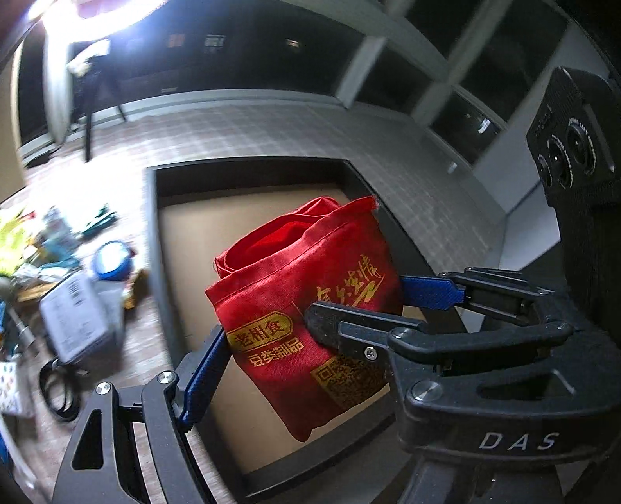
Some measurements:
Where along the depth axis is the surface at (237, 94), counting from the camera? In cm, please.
About 51.0 centimetres
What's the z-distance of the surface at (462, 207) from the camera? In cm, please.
About 64.4 centimetres
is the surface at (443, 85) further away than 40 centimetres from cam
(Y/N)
Y
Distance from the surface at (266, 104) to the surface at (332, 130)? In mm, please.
About 193 millimetres
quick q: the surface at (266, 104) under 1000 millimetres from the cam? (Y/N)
Y
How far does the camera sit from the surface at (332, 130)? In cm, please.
About 58.1 centimetres
